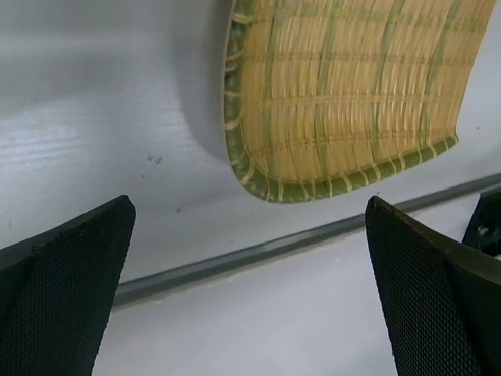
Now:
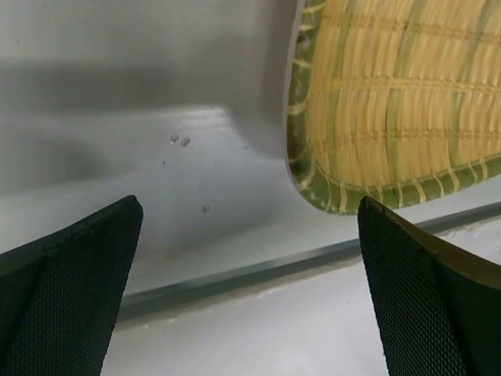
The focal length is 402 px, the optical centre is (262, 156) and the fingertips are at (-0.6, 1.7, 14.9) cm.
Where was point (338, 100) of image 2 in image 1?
[271, 115]
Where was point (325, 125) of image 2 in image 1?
[261, 136]
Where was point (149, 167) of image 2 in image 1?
[131, 180]
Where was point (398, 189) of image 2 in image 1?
[328, 181]
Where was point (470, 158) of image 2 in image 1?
[390, 153]
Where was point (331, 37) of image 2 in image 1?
[257, 70]
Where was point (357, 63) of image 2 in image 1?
[284, 87]
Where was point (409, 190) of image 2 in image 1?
[338, 181]
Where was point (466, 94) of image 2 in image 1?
[381, 103]
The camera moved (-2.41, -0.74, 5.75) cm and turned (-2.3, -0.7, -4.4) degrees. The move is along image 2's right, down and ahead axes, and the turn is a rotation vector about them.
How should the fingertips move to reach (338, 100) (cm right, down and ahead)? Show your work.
Match in image 1: (271, 115)
Lens distortion: small
Without the rotation = (271, 115) rotated by (2.3, 0.7, 4.4) degrees = (280, 100)
Disparity in x = 280 - 338 = -58 px
Pixels from centre = 280 - 262 = 18 px
Depth = (focal length × move right - pixels from centre × move ahead) / disparity = (402 × (-2.41) - 18 × 5.75) / (-58) = (-968.82 - 103.5) / (-58) = -1072.32 / (-58) = 18.5 cm
Right of the camera = (x - centre x) × depth / focal length = (338 - 262) × 18.5 / 402 = 3.5 cm
Down from the camera = (y - centre y) × depth / focal length = (100 - 156) × 18.5 / 402 = -2.6 cm
Offset = (right, down, depth) - fingertips = (3.5, -2.6, 18.5) - (-0.6, 1.7, 14.9) = (4.1, -4.3, 3.6) cm
Would the fingertips close on that exact spot? no
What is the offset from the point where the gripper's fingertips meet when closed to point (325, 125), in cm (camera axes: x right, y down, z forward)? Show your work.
Match in image 1: (261, 136)
Lens distortion: small
Without the rotation = (261, 136) rotated by (2.3, 0.7, 4.4) degrees = (268, 120)
Disparity in x = 268 - 325 = -57 px
Pixels from centre = 268 - 262 = 6 px
Depth = (focal length × move right - pixels from centre × move ahead) / disparity = (402 × (-2.41) - 6 × 5.75) / (-57) = (-968.82 - 34.5) / (-57) = -1003.32 / (-57) = 17.6 cm
Right of the camera = (x - centre x) × depth / focal length = (325 - 262) × 17.6 / 402 = 2.8 cm
Down from the camera = (y - centre y) × depth / focal length = (125 - 156) × 17.6 / 402 = -1.4 cm
Offset = (right, down, depth) - fingertips = (2.8, -1.4, 17.6) - (-0.6, 1.7, 14.9) = (3.4, -3.1, 2.7) cm
Would the fingertips close on that exact spot? no
